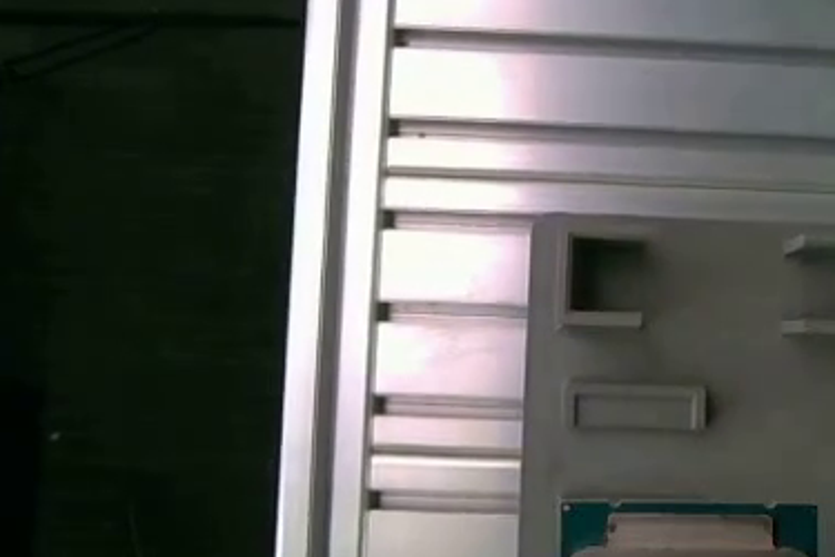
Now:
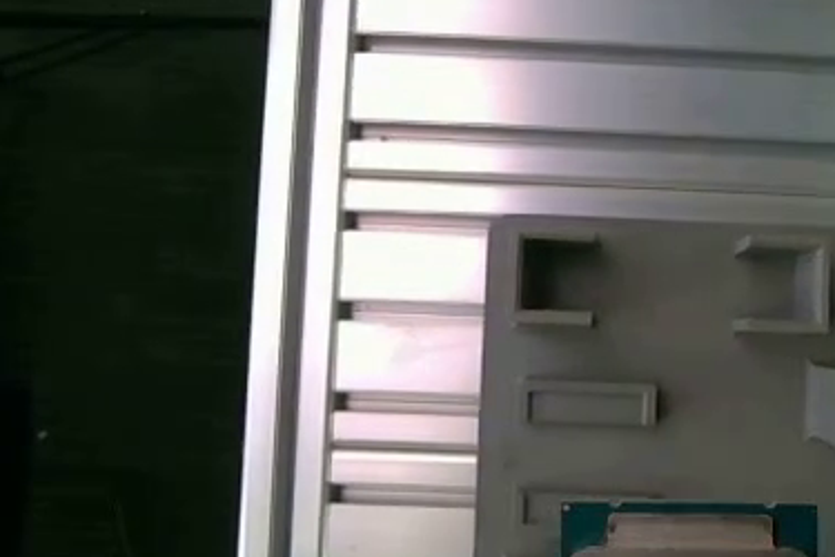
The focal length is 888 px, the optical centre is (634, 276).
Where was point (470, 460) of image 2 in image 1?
[513, 465]
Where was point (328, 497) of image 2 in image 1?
[367, 504]
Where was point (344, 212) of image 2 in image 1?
[382, 211]
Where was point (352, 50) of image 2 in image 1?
[391, 45]
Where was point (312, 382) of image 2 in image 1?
[351, 385]
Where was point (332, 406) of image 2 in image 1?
[372, 410]
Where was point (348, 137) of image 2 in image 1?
[387, 134]
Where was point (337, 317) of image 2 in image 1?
[376, 318]
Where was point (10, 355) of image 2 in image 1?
[22, 356]
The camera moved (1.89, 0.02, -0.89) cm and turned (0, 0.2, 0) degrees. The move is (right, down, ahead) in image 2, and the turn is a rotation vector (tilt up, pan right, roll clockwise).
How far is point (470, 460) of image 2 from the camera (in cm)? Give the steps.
In image 1: (513, 465)
Lens distortion: small
With the camera's turn undone = (513, 465) rotated by (0, -0.2, 0) degrees = (510, 465)
Shift in x = 510 - 470 = 40 px
Pixels from centre = 510 - 634 = -124 px
Depth = (focal length · move right - pixels from centre · move ahead) / shift = (888 · 1.89 - (-124) · (-0.89)) / 40 = (1678.32 - 110.36) / 40 = 1567.96 / 40 = 39.2 cm
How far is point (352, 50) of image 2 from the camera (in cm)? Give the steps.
In image 1: (391, 45)
Lens distortion: small
With the camera's turn undone = (391, 45) rotated by (0, -0.2, 0) degrees = (388, 45)
Shift in x = 388 - 352 = 36 px
Pixels from centre = 388 - 634 = -246 px
Depth = (focal length · move right - pixels from centre · move ahead) / shift = (888 · 1.89 - (-246) · (-0.89)) / 36 = (1678.32 - 218.94) / 36 = 1459.38 / 36 = 40.5 cm
